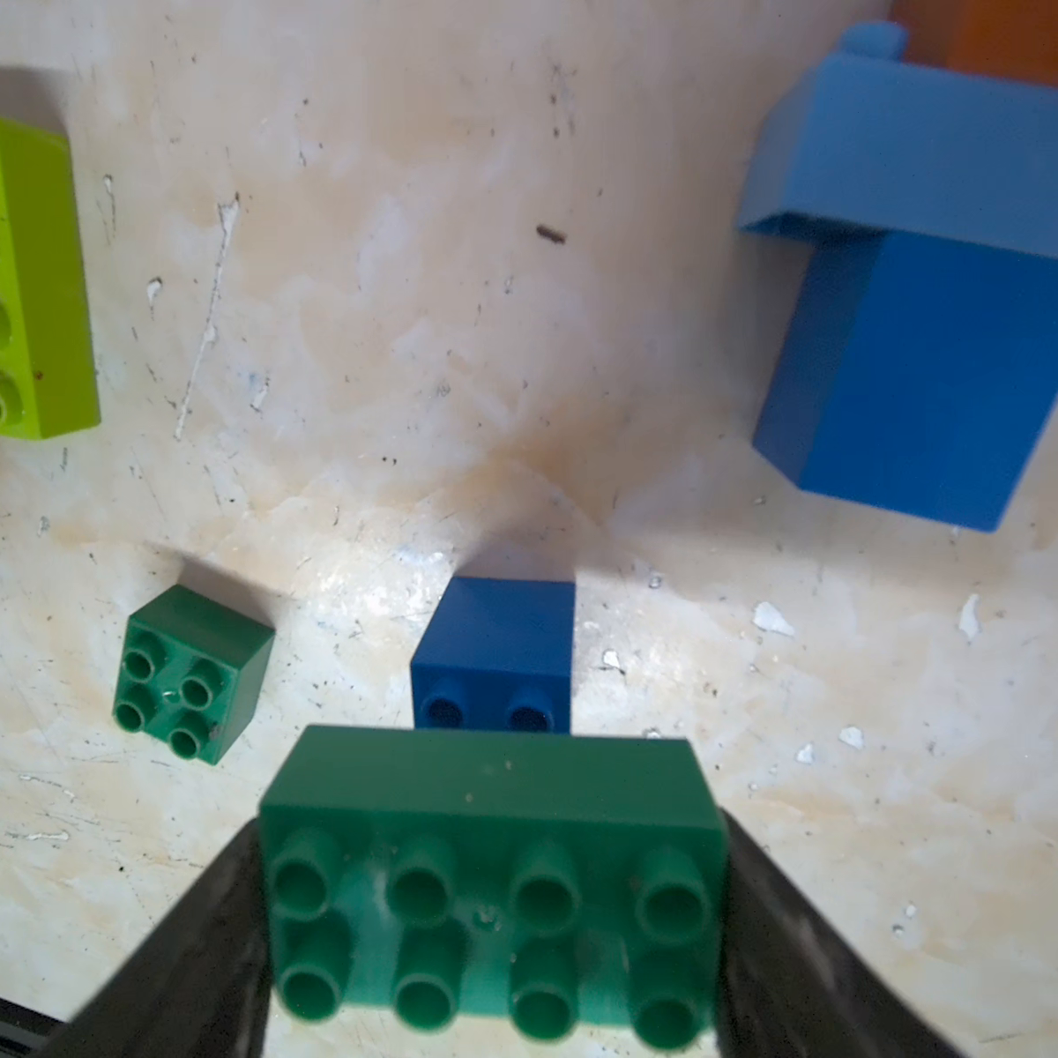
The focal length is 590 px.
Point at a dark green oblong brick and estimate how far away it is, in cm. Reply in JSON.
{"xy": [495, 795], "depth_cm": 8.1}
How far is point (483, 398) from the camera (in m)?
0.138
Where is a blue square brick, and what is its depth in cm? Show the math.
Location: (495, 654)
Edges: (414, 651), (572, 657)
Span in pixels = √((572 - 414)² + (657 - 651)²) = 158 px
Actual span ≈ 3.1 cm
Depth = focal length · actual span / span in pixels = 590 · 3.1 / 158 = 11.6 cm
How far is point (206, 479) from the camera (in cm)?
15.7
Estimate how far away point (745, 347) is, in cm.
12.5
